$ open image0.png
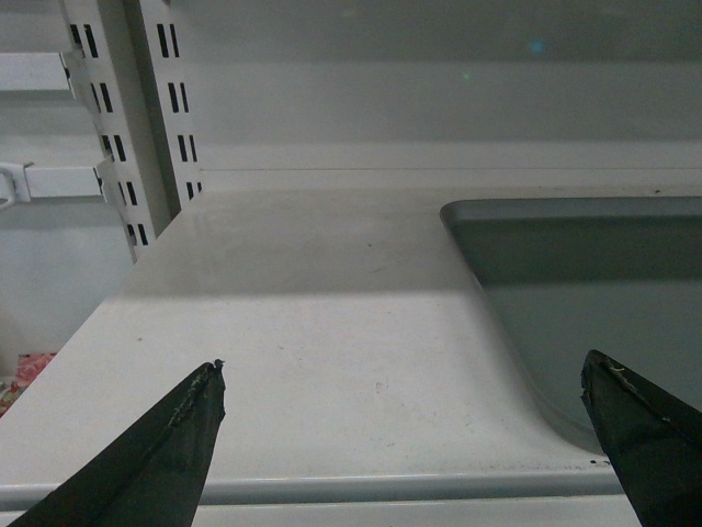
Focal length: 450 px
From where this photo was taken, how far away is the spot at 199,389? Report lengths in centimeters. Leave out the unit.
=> 8.6
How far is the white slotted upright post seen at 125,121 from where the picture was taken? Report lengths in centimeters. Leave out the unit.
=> 44.1
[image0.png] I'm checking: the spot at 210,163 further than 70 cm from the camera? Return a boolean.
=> false
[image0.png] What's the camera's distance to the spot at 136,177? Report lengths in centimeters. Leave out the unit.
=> 47.1
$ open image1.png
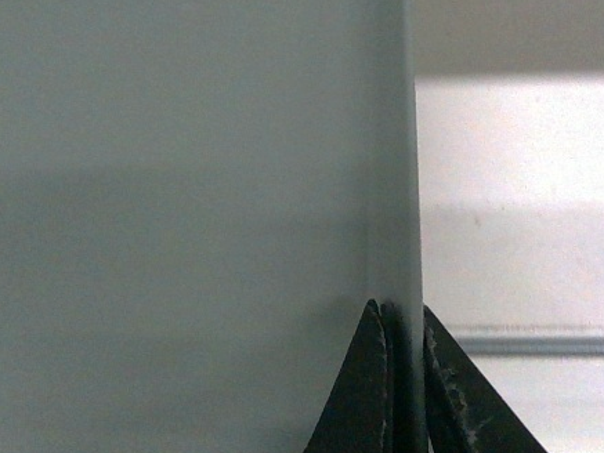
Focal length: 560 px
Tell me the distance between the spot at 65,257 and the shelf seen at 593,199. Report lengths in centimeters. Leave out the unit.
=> 21.3
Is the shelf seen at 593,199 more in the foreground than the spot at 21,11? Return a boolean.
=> false
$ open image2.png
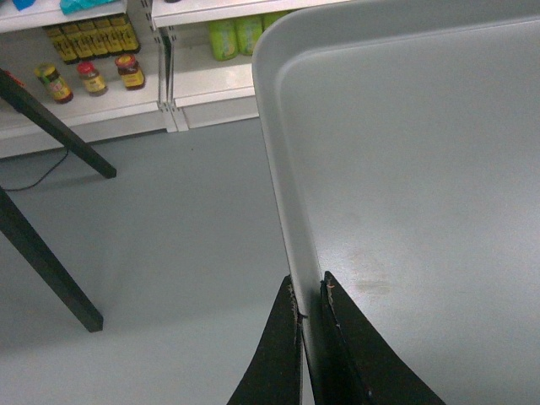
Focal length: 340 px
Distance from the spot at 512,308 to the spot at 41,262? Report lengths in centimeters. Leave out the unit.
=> 91.4
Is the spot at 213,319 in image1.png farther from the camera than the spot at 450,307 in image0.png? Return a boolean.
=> false
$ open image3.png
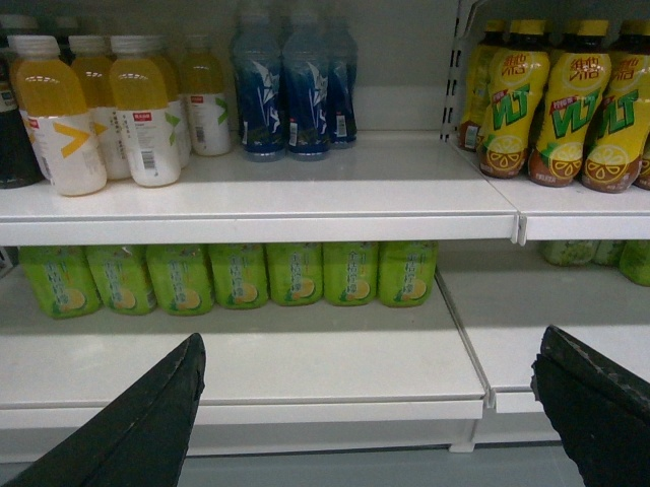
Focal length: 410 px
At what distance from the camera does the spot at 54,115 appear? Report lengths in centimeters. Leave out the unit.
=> 47.8
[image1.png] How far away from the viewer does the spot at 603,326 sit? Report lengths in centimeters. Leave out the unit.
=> 20.6
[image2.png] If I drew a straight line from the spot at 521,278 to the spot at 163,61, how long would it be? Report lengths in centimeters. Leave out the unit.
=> 149.9
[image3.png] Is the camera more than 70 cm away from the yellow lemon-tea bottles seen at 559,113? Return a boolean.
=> false
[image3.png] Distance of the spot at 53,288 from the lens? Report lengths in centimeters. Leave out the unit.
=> 68.5
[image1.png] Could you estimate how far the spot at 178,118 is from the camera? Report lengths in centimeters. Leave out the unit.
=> 13.6
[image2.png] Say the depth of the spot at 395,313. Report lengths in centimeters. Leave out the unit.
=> 9.9
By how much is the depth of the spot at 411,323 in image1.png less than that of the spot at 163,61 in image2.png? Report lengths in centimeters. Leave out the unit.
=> 126.9
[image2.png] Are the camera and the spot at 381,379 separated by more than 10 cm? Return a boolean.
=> false
